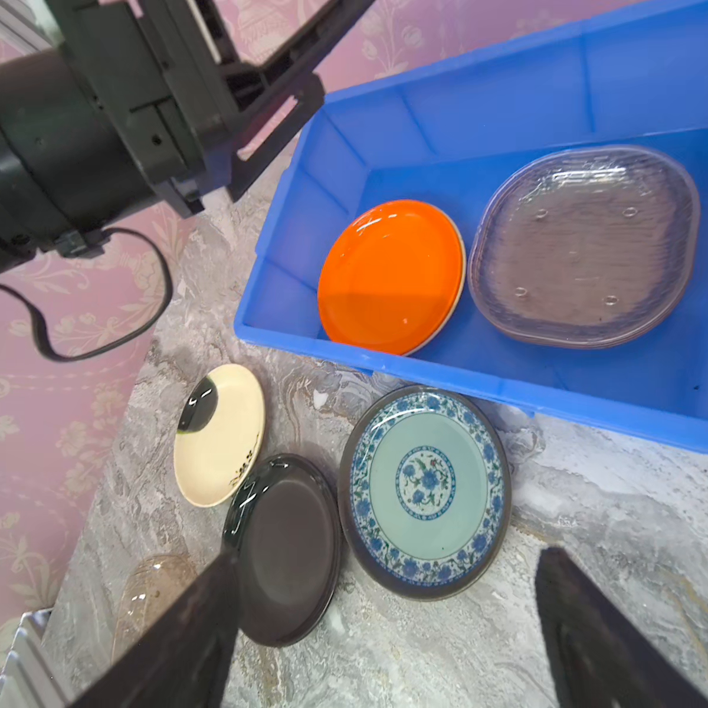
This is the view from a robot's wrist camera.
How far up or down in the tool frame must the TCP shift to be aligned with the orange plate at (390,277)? Down 2.8 cm.
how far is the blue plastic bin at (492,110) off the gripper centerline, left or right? Right 9.0 cm.
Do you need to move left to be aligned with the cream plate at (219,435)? Yes.
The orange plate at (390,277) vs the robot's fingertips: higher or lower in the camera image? Higher.
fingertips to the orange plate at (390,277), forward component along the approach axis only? About 31.4 cm.
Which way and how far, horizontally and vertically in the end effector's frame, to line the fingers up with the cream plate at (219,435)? Left 19.9 cm; down 21.2 cm.
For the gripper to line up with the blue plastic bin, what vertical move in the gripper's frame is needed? Up 10.5 cm.
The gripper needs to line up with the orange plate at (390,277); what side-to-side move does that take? Right 0.4 cm.
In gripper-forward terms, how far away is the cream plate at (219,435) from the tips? About 31.7 cm.
